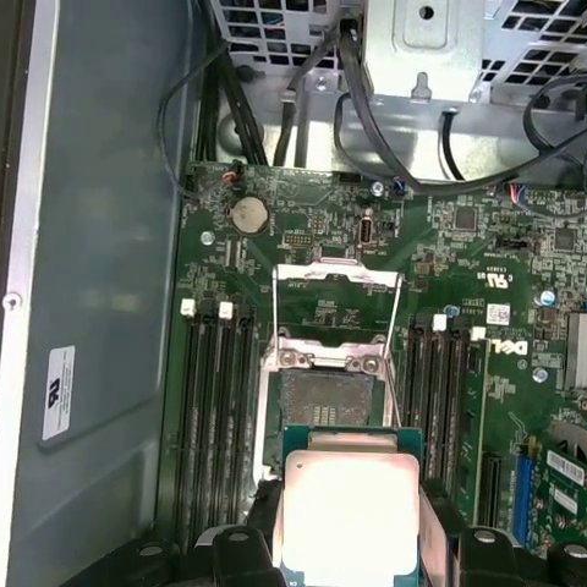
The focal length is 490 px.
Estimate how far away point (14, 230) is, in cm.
12.6
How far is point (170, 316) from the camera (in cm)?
27.3
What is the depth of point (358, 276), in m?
0.272
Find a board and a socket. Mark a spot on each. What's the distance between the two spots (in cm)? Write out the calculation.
Board: pixel (521, 263), depth ≈ 27.7 cm
Socket: pixel (330, 404), depth ≈ 26.8 cm
Difference in the image plane ≈ 13.4 cm
Depth difference = 27.7 - 26.8 = 0.9 cm
Total distance = √(difference in the image plane² + depth difference²) = √(13.4² + 0.9²) = 13.4 cm
